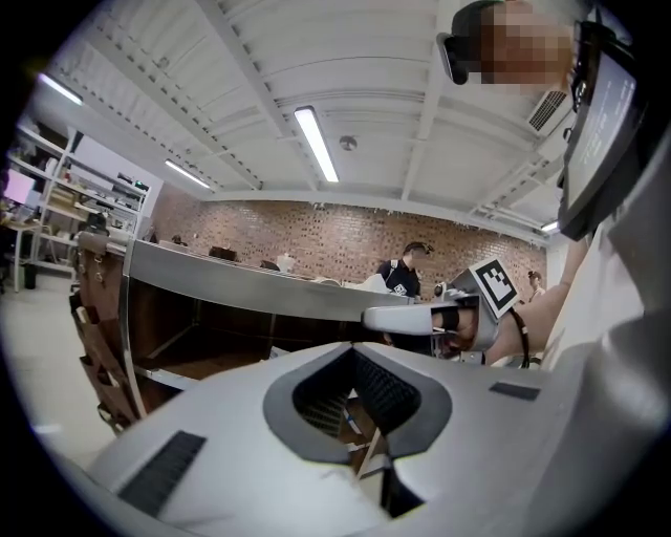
Taking depth into account, the spot at (244,189) and the spot at (355,273) are 3.1 metres apart.
The distance of the spot at (380,390) from the spot at (259,191) is about 3.8 metres.
Measured from the camera, the spot at (488,231) is 2.3 metres away.
The spot at (244,189) is at a depth of 3.1 metres.
The spot at (304,286) has a depth from the camera of 0.3 metres.
The spot at (293,179) has a depth from the camera of 2.8 metres.
The Euclidean distance from the spot at (293,179) to the spot at (304,286) measures 3.2 metres.
